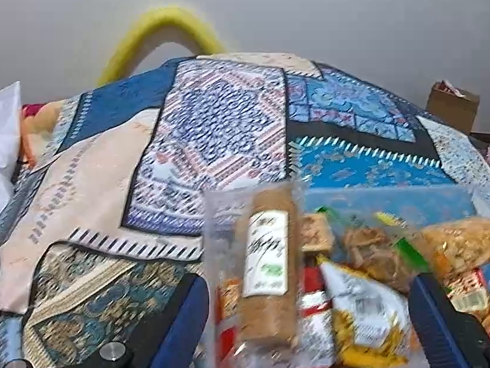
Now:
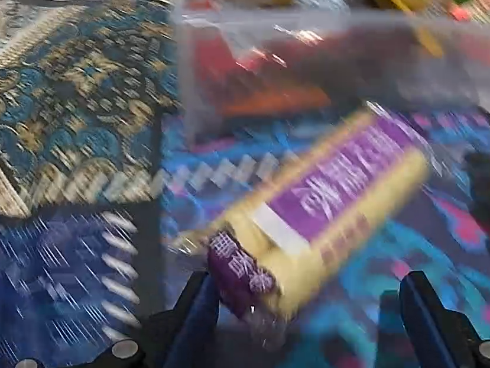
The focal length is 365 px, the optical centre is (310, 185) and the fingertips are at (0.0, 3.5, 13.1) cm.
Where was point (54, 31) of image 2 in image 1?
[109, 285]
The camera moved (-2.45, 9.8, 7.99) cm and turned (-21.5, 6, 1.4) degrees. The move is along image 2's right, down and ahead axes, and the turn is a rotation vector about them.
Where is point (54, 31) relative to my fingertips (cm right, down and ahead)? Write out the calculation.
In image 1: (109, 285)
Lens distortion: too large to triangulate
Depth ~ 19.4 cm
Right of the camera ~ -18.2 cm
Down from the camera ~ -10.9 cm
From the fingertips = (right, down, depth) - fingertips = (-18.2, -10.9, 19.4) - (0.0, 3.5, 13.1) = (-18.2, -14.4, 6.3) cm
Is that point where the fingertips would close? no
